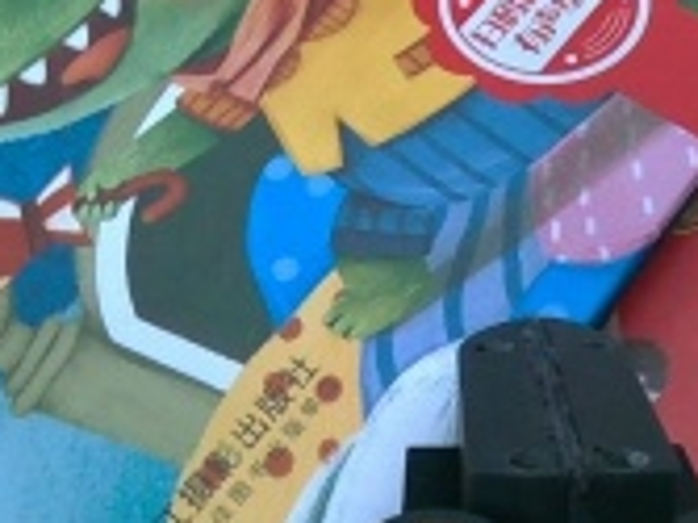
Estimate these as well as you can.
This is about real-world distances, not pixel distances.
For the log: distance between the spot at x=94, y=10 and the spot at x=528, y=106? Roughly is fine. Reply in plain English.
Roughly 7 centimeters in a straight line.
Looking at this photo, is the spot at x=528, y=106 or the spot at x=415, y=219 farther from where the picture was taken? Reply in plain English.
I think the spot at x=528, y=106.
i need the depth for the spot at x=633, y=265
Roughly is fine. Reply in plain English.
Depth: 12 centimeters.
